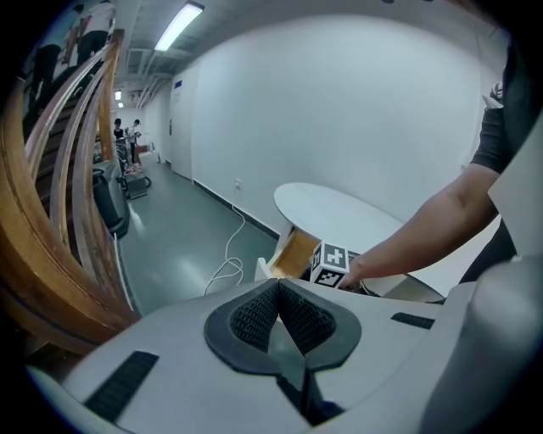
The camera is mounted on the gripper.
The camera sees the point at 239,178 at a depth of 1.39 metres.
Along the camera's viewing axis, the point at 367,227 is 0.50 metres out.
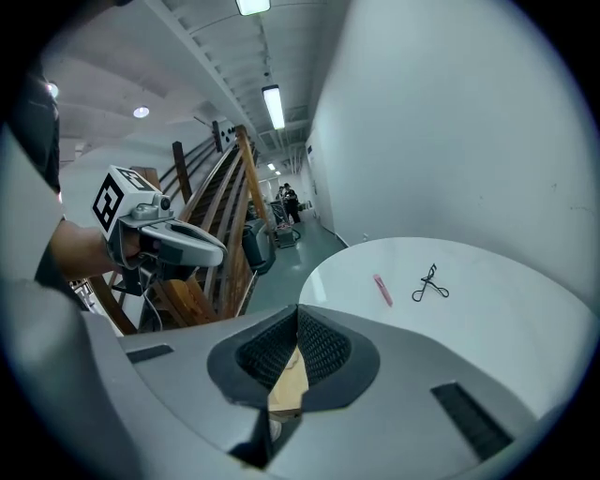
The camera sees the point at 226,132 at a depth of 4.78 metres.
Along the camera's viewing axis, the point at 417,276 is 0.29 metres out.
